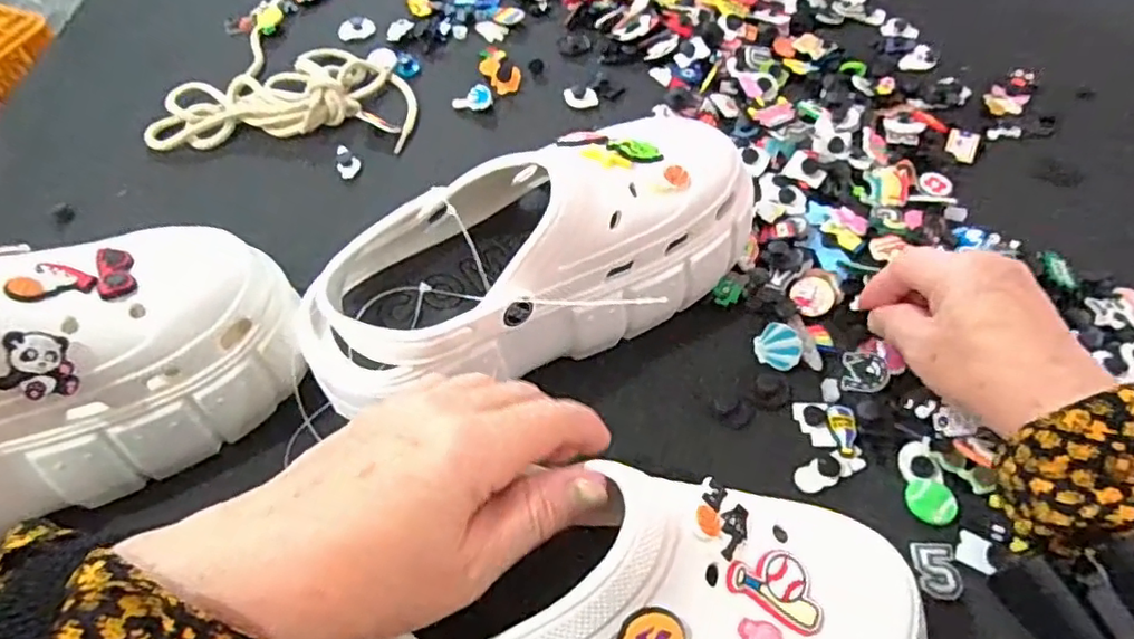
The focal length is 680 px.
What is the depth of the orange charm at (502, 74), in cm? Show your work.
Edge pixels: (484, 50), (516, 93)
True size ≈ 4.1 cm
Size in pixels = √((516 - 484)² + (93 - 50)²) = 54 px
Depth = focal length · true size / size in pixels = 680 · 4.1 / 54 = 51.6 cm
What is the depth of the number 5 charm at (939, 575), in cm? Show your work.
Edge pixels: (928, 542), (946, 601)
True size ≈ 2.9 cm
Size in pixels = √((946 - 928)² + (601 - 542)²) = 62 px
Depth = focal length · true size / size in pixels = 680 · 2.9 / 62 = 31.8 cm
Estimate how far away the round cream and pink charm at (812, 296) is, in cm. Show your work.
Edge pixels: (787, 293), (838, 293)
True size ≈ 3.1 cm
Size in pixels = 838 - 787 = 51 px
Depth = focal length · true size / size in pixels = 680 · 3.1 / 51 = 41.3 cm
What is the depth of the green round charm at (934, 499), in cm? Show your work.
Edge pixels: (905, 502), (958, 502)
True size ≈ 2.7 cm
Size in pixels = 958 - 905 = 53 px
Depth = focal length · true size / size in pixels = 680 · 2.7 / 53 = 34.6 cm
